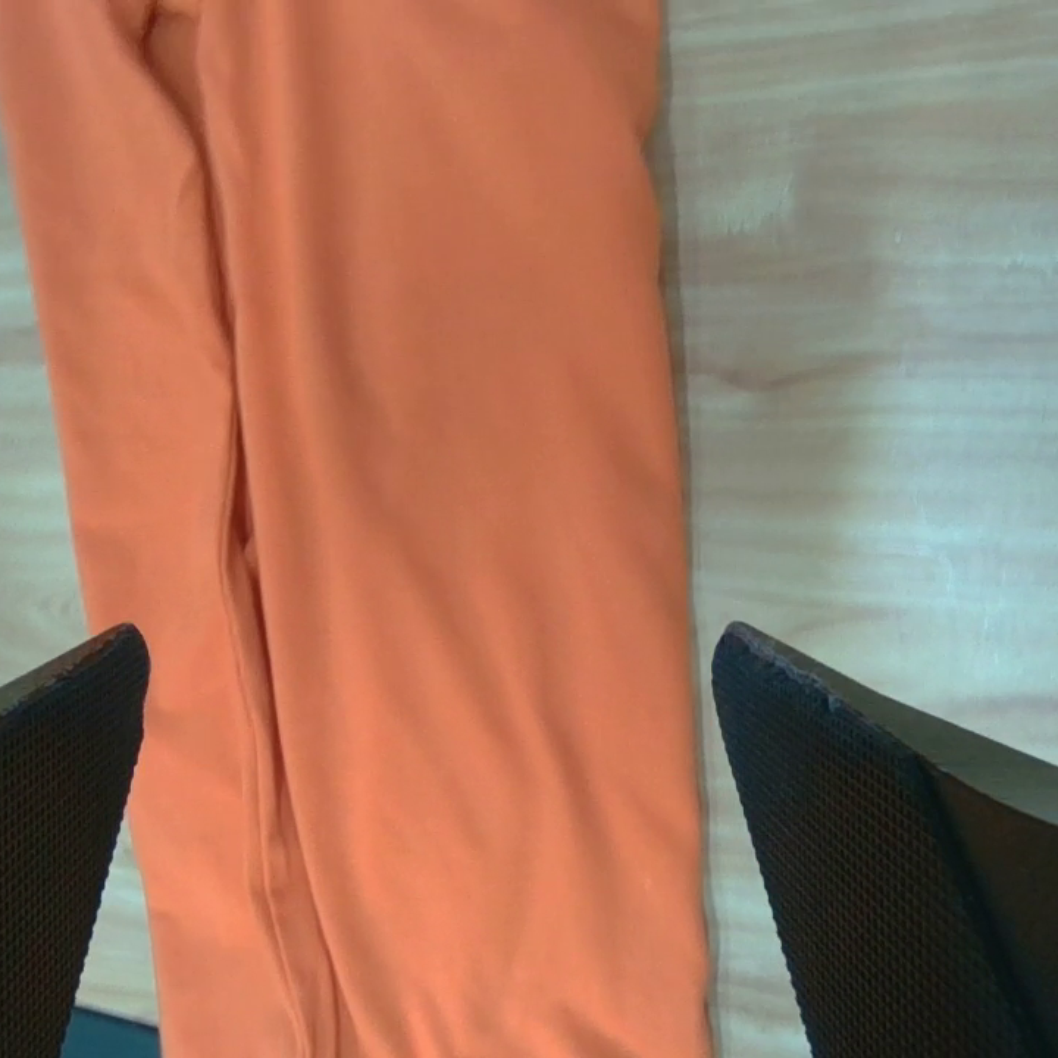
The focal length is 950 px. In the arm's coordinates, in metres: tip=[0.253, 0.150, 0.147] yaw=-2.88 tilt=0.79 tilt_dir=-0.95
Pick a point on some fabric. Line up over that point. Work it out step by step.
Fabric: pixel (343, 218)
Spot straight below the gripper: (595, 519)
Offset right in the image ≈ -0.073 m
Offset up in the image ≈ 0.087 m
Image right, in the arm's axes = (cos(yaw), sin(yaw)) = (cos(-2.88), sin(-2.88)) = (-0.966, -0.259)
Image up, in the arm's axes = (-sin(yaw), cos(yaw)) = (0.259, -0.966)
Move = offset right · image right + offset up · image up = -0.073 · (-0.966, -0.259) + 0.087 · (0.259, -0.966) = (0.093, -0.065) m
Goal = tip + move = (0.253, 0.150) + (0.093, -0.065) = (0.346, 0.085) m
Length of the move = √(0.093² + (-0.065)²) = 0.113 m
Lined up to begin with (within 0.02 m)? 0.113 ≥ 0.02, so no
